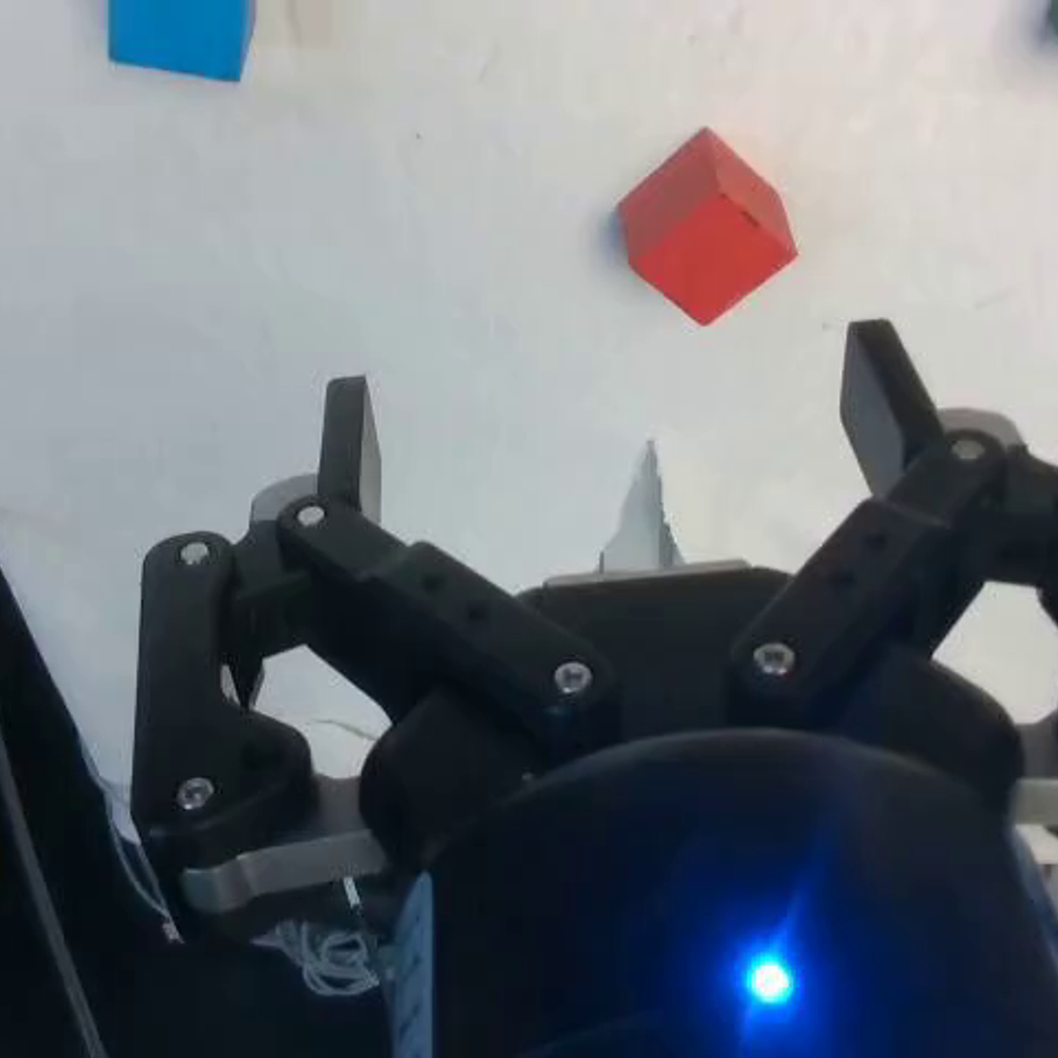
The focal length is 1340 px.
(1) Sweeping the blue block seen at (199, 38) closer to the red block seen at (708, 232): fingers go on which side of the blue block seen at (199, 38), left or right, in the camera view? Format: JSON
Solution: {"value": "left"}
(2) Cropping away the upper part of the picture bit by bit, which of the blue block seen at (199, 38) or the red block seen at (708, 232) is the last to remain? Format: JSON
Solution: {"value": "the red block"}
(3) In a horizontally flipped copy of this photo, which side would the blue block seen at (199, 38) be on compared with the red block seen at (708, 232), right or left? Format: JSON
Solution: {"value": "right"}
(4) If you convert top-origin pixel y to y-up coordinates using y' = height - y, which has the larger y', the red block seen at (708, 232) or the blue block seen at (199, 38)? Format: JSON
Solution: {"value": "the blue block"}
